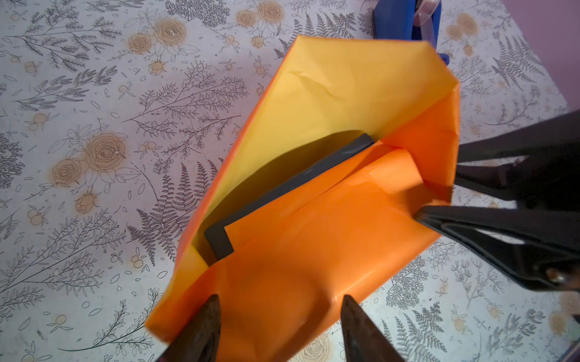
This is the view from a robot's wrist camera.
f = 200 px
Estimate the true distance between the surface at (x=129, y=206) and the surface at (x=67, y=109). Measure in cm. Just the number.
12.6

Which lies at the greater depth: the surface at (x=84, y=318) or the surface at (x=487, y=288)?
surface at (x=487, y=288)

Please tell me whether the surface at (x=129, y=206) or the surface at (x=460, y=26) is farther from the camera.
surface at (x=460, y=26)

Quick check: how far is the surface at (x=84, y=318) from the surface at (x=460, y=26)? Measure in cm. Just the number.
65.9

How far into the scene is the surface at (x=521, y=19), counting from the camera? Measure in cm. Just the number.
41.2

